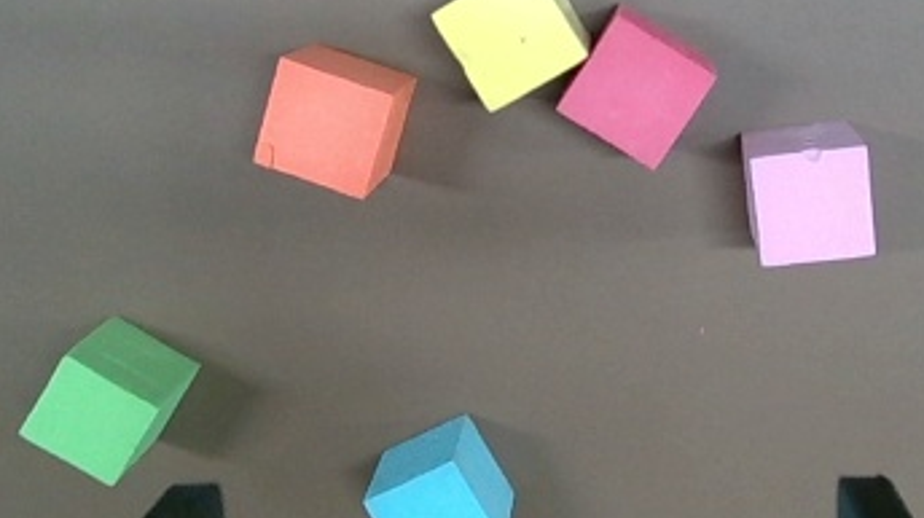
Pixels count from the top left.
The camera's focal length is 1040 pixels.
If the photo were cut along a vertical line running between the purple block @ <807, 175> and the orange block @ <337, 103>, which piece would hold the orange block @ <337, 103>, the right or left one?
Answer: Left.
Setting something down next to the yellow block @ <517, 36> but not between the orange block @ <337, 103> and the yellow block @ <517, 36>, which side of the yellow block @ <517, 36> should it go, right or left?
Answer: Right.
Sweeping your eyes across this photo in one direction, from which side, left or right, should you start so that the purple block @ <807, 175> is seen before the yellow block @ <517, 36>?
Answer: Right.
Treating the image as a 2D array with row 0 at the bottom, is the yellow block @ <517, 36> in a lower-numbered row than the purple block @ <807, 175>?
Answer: No.
